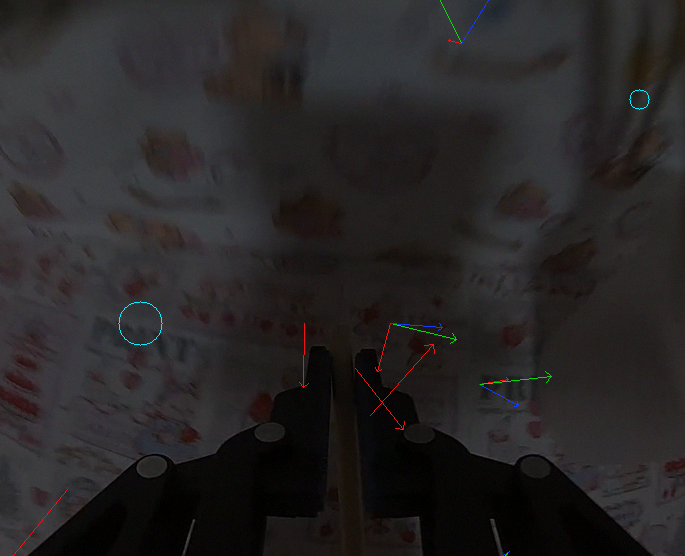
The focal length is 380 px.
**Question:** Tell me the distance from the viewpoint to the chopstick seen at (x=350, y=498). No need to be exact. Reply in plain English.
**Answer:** The camera depth at the chopstick seen at (x=350, y=498) is 10cm.

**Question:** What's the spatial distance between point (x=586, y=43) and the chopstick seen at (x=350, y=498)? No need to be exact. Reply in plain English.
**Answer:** As the crow flies, point (x=586, y=43) to the chopstick seen at (x=350, y=498) is 15cm.

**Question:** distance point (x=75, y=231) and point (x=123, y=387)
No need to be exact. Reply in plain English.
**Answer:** Point (x=123, y=387) lies at a distance from point (x=75, y=231) of about 9cm.

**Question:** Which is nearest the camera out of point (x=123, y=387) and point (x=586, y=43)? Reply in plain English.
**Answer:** Point (x=123, y=387) and point (x=586, y=43) differ in depth, and the closer of them is point (x=586, y=43).

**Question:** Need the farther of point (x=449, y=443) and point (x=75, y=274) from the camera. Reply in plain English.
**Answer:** When point (x=449, y=443) and point (x=75, y=274) are compared by camera distance, the farther is point (x=75, y=274).

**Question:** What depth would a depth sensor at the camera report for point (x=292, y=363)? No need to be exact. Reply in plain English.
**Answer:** Point (x=292, y=363) sits 15cm from the camera.

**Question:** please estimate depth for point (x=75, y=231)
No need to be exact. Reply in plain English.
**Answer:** Point (x=75, y=231) sits 17cm from the camera.

